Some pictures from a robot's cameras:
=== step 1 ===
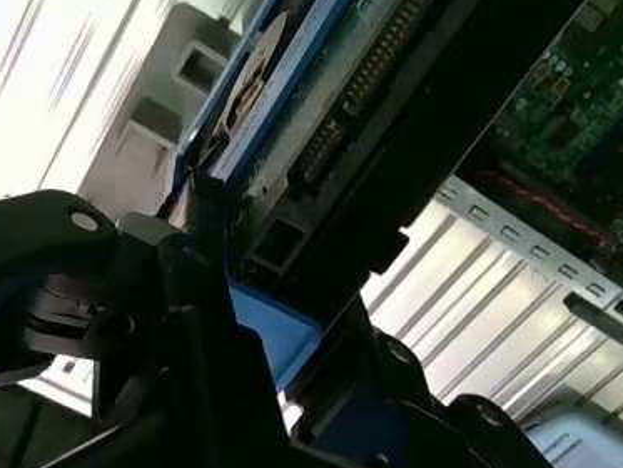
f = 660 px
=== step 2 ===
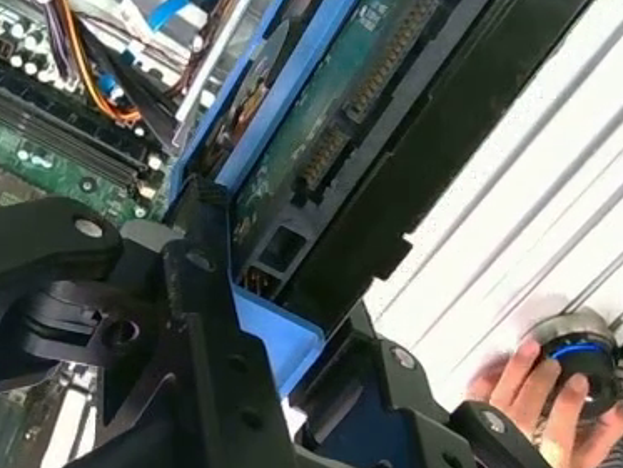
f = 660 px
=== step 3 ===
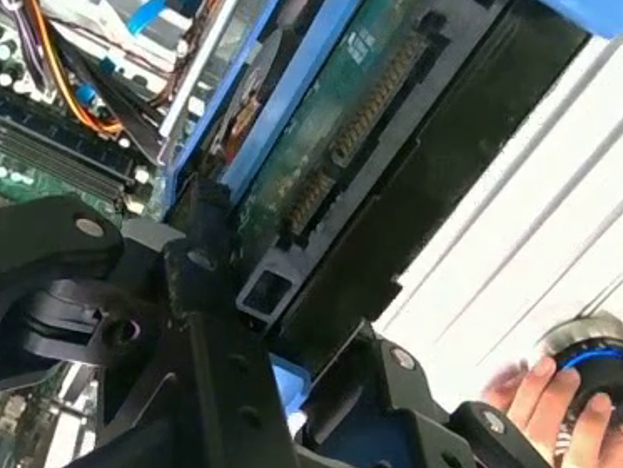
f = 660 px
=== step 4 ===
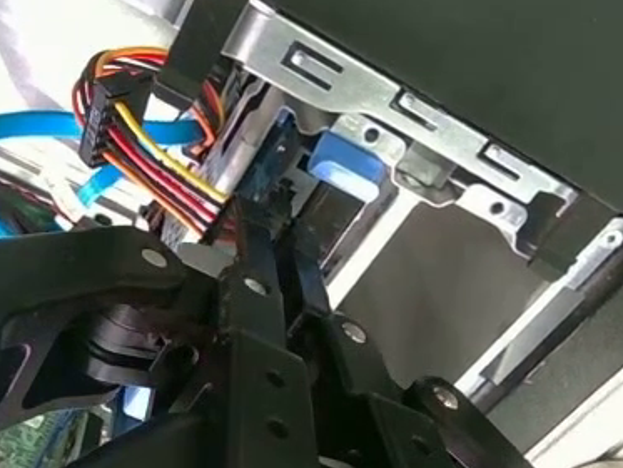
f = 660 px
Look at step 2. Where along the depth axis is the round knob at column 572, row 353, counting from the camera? Around 50 centimetres.
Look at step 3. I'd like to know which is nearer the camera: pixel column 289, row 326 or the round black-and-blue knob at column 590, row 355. Pixel column 289, row 326.
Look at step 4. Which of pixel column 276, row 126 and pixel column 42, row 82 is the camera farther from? My answer is pixel column 42, row 82.
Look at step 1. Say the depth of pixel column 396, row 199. The camera is 13 centimetres from pixel column 396, row 199.
